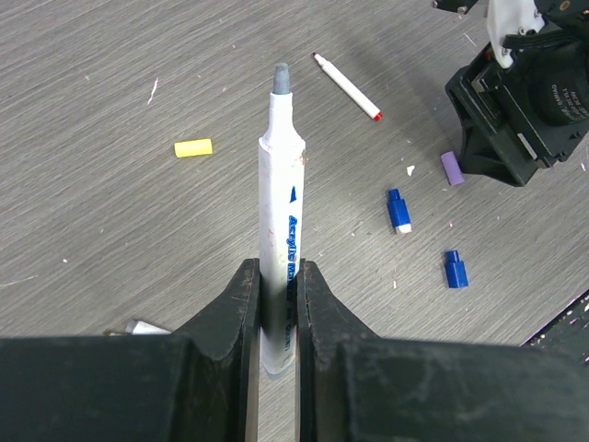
For this photo, is the spot at (367,351) or the spot at (25,245) closer to the camera?
Options: the spot at (367,351) | the spot at (25,245)
Answer: the spot at (367,351)
Depth reading at the spot at (571,63)?
Options: 50.3 cm | 106.9 cm | 23.7 cm
Answer: 23.7 cm
Report the depth value at the spot at (28,360).
Options: 1.5 cm | 3.2 cm
Answer: 3.2 cm
how far away is the spot at (571,63) from the spot at (143,421)
Options: 47.2 cm | 29.0 cm | 17.8 cm | 10.9 cm
Answer: 29.0 cm
Find the distance between the spot at (37,106) and the spot at (25,245).
Options: 7.4 cm | 18.1 cm | 11.6 cm
Answer: 11.6 cm
What's the camera depth reading for the spot at (37,106)?
Options: 67.6 cm | 32.1 cm
Answer: 32.1 cm
